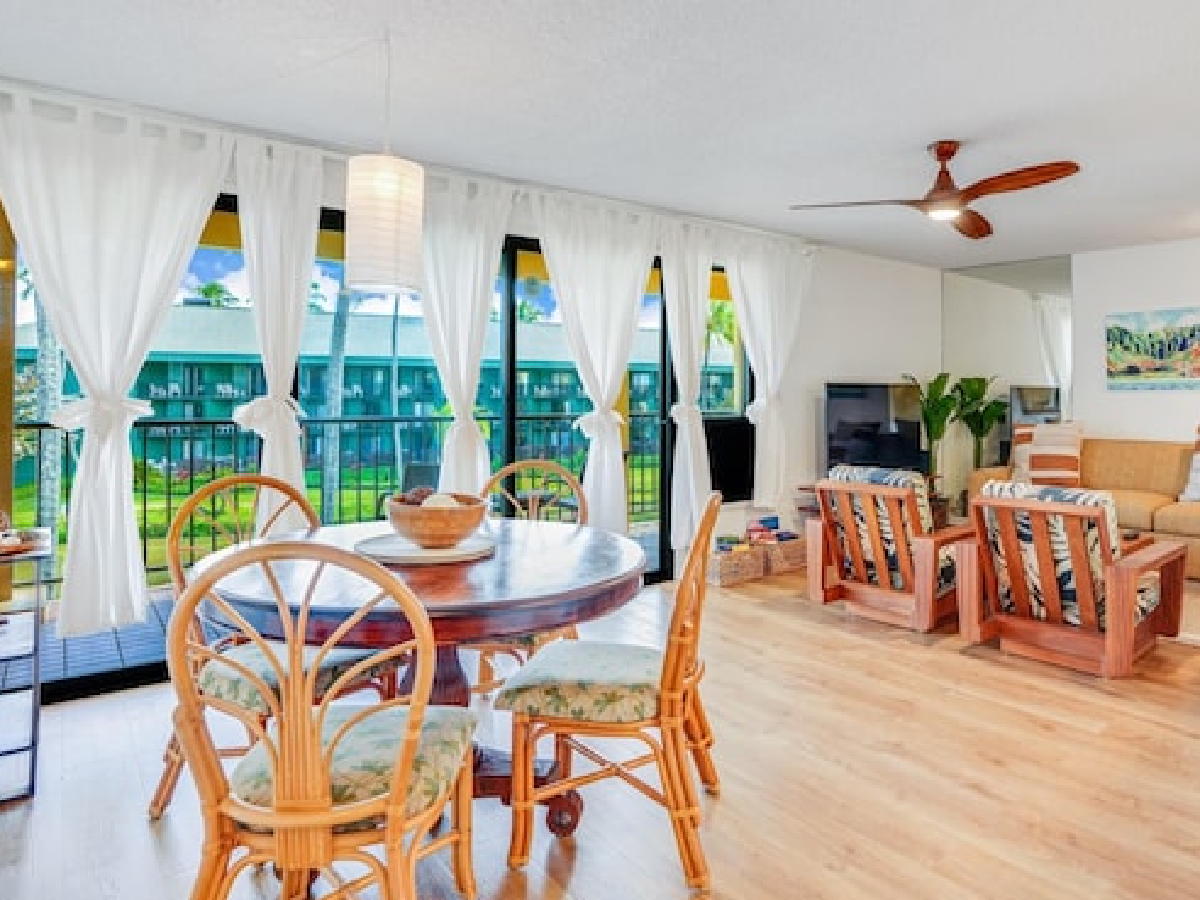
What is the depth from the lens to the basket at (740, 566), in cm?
498.0
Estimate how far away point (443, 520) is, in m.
2.105
